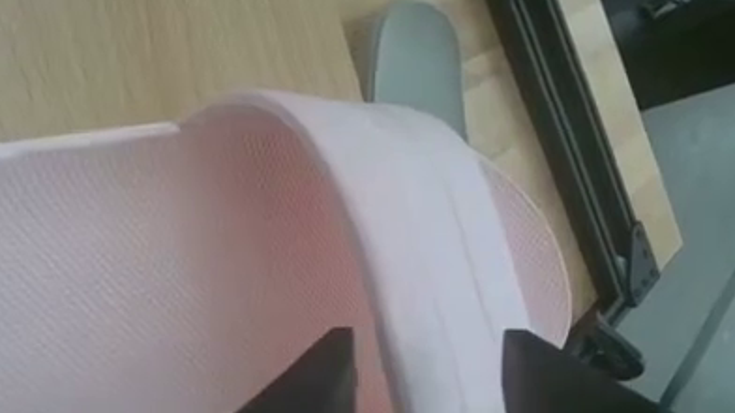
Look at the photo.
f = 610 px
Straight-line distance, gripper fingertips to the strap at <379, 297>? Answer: about 0.013 m
